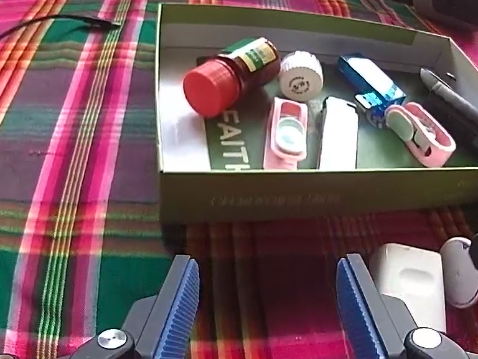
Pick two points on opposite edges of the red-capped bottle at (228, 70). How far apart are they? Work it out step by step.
Actual size ≈ 2.6 cm
Edges: (219, 54), (243, 94)
Size in the image = √((243 − 219)² + (94 − 54)²) = 47 px
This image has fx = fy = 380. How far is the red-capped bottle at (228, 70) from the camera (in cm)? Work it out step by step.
Depth = focal length × actual size ÷ size in the image = 380 × 2.6 ÷ 47 = 21.0 cm
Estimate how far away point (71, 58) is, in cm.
22.9
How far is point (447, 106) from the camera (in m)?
0.239
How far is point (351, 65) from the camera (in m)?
0.255
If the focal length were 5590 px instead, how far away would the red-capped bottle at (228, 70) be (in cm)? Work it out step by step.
Depth = focal length × actual size ÷ size in the image = 5590 × 2.6 ÷ 47 = 309.2 cm
